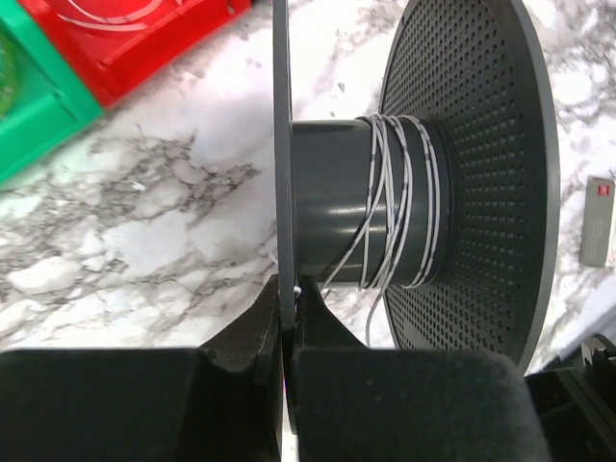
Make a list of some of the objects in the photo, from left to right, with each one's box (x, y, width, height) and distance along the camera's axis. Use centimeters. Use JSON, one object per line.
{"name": "green plastic bin", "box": [0, 0, 103, 183], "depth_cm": 20.1}
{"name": "red plastic bin", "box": [19, 0, 233, 107], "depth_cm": 24.0}
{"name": "white cable", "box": [321, 115, 120, 231], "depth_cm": 14.9}

